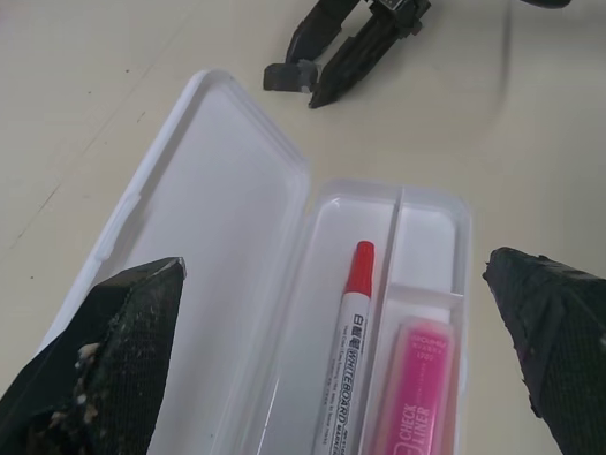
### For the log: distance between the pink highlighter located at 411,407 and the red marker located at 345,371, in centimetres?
roughly 3.2 centimetres

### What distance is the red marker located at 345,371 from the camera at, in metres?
Somewhere near 0.200 metres.

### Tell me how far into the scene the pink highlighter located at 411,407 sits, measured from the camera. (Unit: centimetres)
About 18.8 centimetres.

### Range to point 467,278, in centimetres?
Looks like 22.5 centimetres.

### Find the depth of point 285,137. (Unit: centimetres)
Somewhere near 23.9 centimetres.

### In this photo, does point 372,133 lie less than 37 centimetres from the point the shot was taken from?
Yes

